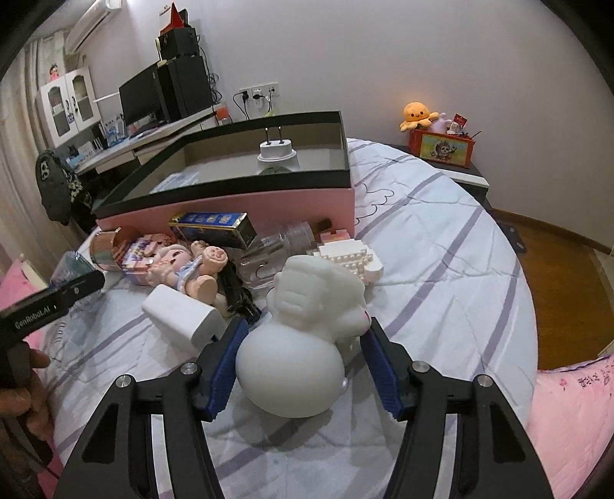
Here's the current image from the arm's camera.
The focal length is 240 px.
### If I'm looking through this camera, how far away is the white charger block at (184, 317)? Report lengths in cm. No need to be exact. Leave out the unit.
11

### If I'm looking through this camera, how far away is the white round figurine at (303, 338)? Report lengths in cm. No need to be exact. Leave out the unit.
9

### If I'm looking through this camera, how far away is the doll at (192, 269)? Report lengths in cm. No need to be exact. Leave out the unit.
13

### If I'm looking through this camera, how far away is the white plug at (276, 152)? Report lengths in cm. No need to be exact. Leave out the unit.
20

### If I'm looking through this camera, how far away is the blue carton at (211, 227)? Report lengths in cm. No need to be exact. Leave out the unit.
15

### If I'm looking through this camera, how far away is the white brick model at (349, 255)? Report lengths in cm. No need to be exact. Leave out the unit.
13

